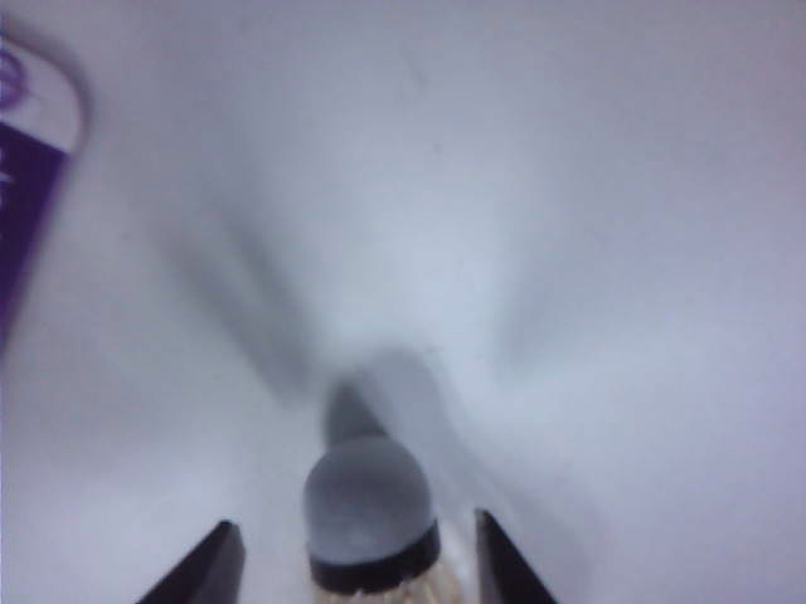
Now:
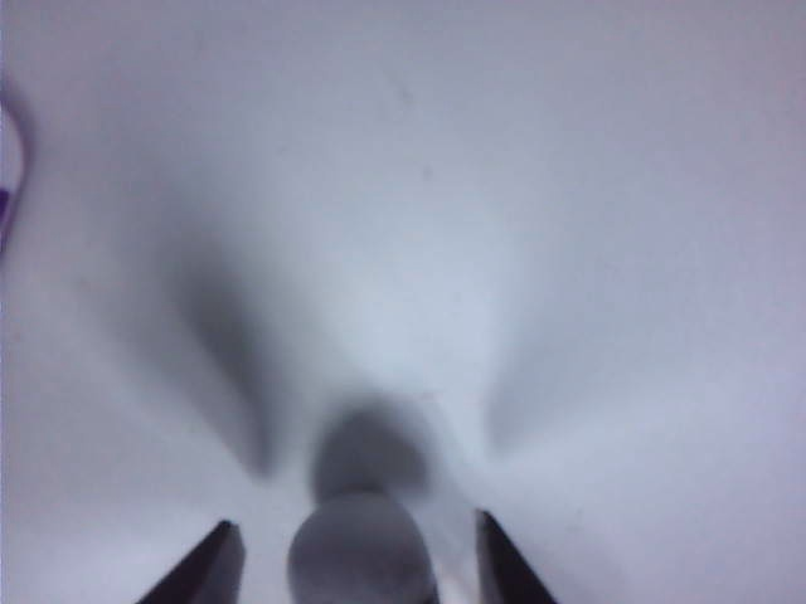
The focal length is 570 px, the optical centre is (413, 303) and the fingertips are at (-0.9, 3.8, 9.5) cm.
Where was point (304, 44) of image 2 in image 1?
[331, 32]
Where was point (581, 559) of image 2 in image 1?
[567, 508]
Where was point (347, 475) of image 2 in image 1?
[357, 422]
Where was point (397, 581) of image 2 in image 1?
[404, 509]
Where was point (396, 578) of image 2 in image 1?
[403, 506]
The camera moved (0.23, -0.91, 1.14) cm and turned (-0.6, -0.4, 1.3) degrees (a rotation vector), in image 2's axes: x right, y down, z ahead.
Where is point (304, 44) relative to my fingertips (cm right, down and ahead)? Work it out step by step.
Match in image 1: (331, 32)
Lens distortion: small
With the camera's turn undone = (331, 32) rotated by (0.6, 0.4, -1.3) degrees = (328, 27)
Parallax in x = 328 - 304 = 24 px
Pixels from centre = 328 - 413 = -85 px
Depth = (focal length * move right - pixels from centre * move ahead) / parallax = (570 * 0.23 - (-85) * 1.14) / 24 = (131.1 - (-96.9)) / 24 = 228 / 24 = 9.5 cm
Right of the camera = (x - centre x) * depth / focal length = (304 - 413) * 9.5 / 570 = -1.8 cm
Down from the camera = (y - centre y) * depth / focal length = (44 - 303) * 9.5 / 570 = -4.3 cm
Offset = (right, down, depth) - fingertips = (-1.8, -4.3, 9.5) - (-0.9, 3.8, 9.5) = (-0.9, -8.1, 0.0) cm
Would the fingertips close on that exact spot? no
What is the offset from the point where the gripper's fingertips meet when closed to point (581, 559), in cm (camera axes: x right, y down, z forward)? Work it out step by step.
Match in image 1: (567, 508)
Lens distortion: small
With the camera's turn undone = (567, 508) rotated by (0.6, 0.4, -1.3) degrees = (575, 498)
Parallax in y = 498 - 559 = -61 px
Pixels from centre = 498 - 303 = 195 px
Depth = (focal length * move down - pixels from centre * move ahead) / parallax = (570 * (-0.91) - 195 * 1.14) / (-61) = (-518.7 - 222.3) / (-61) = -741 / (-61) = 12.1 cm
Right of the camera = (x - centre x) * depth / focal length = (581 - 413) * 12.1 / 570 = 3.6 cm
Down from the camera = (y - centre y) * depth / focal length = (559 - 303) * 12.1 / 570 = 5.4 cm
Offset = (right, down, depth) - fingertips = (3.6, 5.4, 12.1) - (-0.9, 3.8, 9.5) = (4.5, 1.6, 2.6) cm
Would the fingertips close on that exact spot? no
